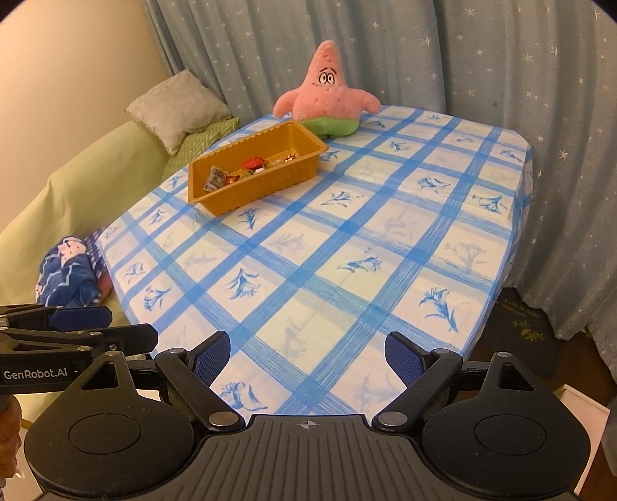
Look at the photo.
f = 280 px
- point (519, 90) behind point (242, 377) (depth): 19.1 centimetres.
- point (188, 250) depth estimate: 48.9 centimetres.
- point (485, 64) distance to camera: 53.5 centimetres.
- further back: point (434, 314) or point (322, 147): Point (322, 147).
- point (400, 61) depth: 65.4 centimetres.
- distance between point (519, 90) and point (188, 250): 88.4 centimetres.
